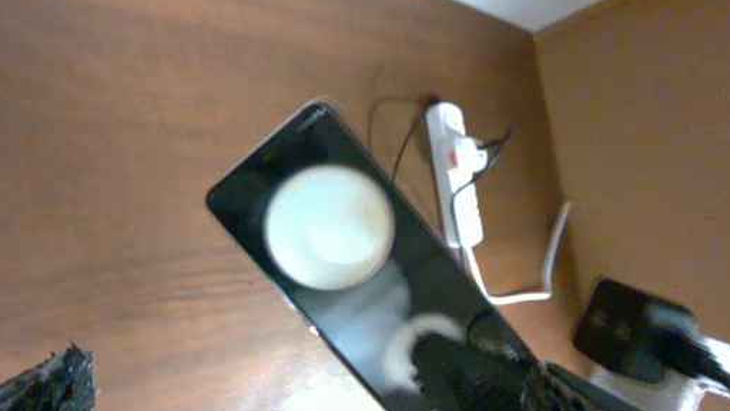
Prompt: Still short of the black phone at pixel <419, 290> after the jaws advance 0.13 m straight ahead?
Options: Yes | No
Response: No

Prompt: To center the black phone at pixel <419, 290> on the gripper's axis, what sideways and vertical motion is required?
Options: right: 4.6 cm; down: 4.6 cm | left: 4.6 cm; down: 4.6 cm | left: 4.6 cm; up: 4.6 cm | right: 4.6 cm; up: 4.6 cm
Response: right: 4.6 cm; down: 4.6 cm

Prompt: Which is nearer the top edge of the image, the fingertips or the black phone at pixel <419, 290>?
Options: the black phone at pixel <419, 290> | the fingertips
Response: the black phone at pixel <419, 290>

